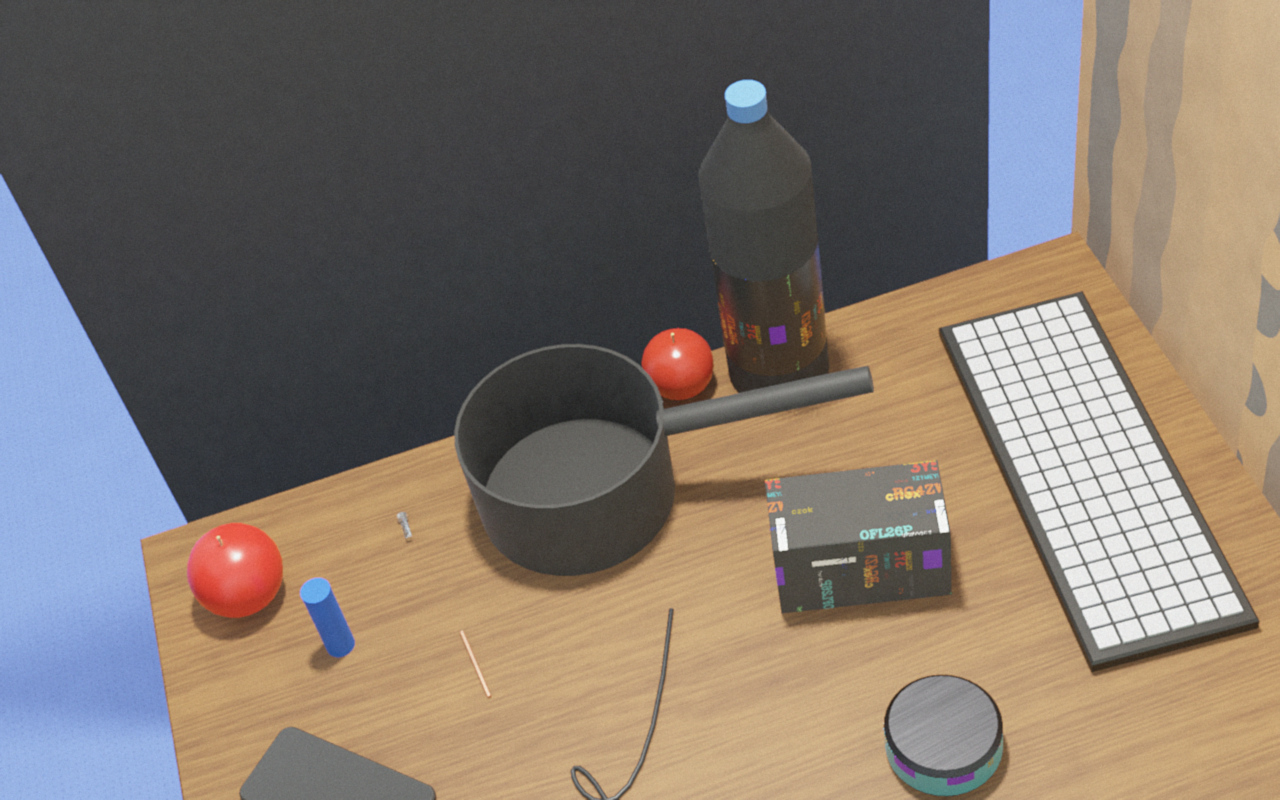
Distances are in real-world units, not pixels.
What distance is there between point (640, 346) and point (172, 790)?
2.680ft

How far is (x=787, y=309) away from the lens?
59.45 inches

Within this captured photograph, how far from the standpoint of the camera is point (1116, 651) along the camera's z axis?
1.382m

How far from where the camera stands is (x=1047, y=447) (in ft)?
4.951

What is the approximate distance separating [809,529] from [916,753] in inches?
7.31

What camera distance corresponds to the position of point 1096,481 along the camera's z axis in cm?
148.4

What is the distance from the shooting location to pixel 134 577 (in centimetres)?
246.1

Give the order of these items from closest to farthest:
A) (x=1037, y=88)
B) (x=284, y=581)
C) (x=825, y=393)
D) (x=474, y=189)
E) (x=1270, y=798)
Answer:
(x=1270, y=798) → (x=825, y=393) → (x=284, y=581) → (x=474, y=189) → (x=1037, y=88)

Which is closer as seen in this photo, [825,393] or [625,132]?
[825,393]

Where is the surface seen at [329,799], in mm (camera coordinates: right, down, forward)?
(-233, 299, 1398)

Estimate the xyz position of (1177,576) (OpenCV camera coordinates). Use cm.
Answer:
(40.7, 13.4, 141.3)

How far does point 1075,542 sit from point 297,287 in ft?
2.507

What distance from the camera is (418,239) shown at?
5.796 ft

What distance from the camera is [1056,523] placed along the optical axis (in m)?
1.460

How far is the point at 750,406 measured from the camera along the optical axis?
1.465m

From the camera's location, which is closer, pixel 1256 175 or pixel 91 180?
pixel 1256 175

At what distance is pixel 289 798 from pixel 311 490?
11.91 inches
